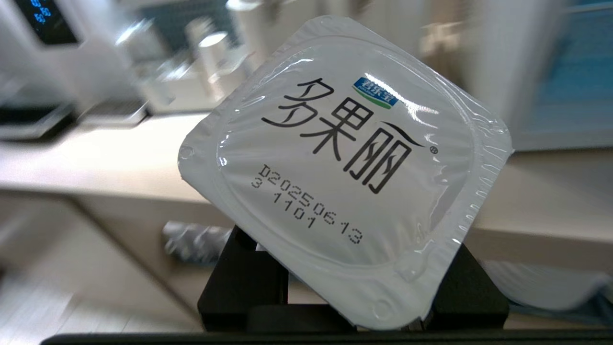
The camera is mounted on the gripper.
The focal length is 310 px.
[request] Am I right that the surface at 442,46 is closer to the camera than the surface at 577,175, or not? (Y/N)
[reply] N
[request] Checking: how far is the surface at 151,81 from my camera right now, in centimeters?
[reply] approx. 78.4 cm
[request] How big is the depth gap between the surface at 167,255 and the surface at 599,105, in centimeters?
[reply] approx. 53.8 cm
